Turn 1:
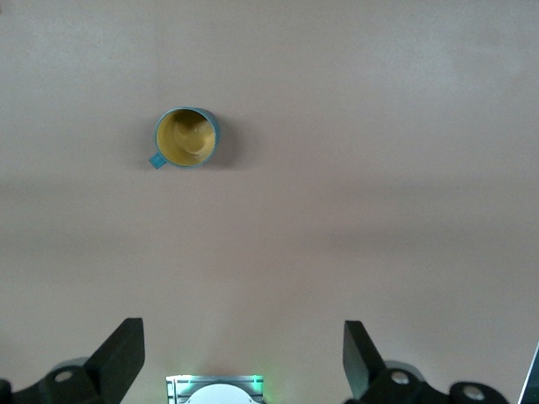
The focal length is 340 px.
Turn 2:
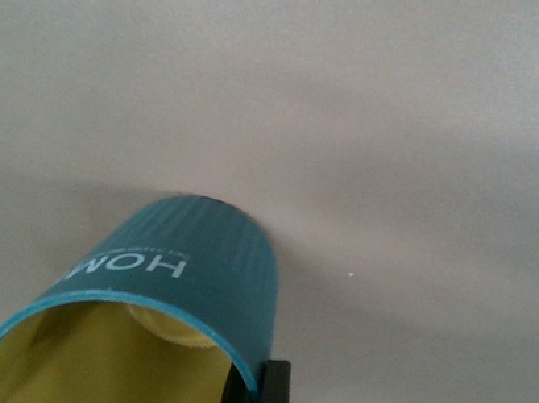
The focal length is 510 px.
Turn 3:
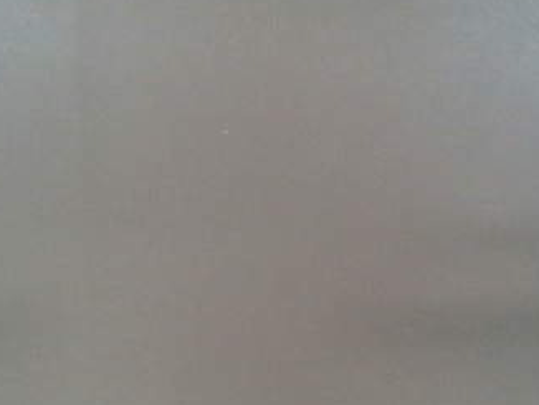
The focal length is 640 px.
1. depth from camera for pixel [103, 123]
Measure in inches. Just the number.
22.5
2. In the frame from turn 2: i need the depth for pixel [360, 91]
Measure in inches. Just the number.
7.9
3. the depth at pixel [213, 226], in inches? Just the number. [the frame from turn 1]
23.3
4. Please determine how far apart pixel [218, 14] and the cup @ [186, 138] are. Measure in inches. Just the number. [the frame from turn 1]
7.5
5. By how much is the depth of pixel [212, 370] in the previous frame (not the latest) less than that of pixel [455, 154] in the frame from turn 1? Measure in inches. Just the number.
13.8
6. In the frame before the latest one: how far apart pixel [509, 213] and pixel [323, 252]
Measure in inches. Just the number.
3.2
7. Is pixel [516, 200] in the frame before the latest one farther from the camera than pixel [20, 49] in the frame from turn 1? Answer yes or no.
no
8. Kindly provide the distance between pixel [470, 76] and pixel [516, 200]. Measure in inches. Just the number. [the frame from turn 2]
2.2
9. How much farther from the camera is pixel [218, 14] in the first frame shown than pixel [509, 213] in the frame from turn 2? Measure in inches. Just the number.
11.4
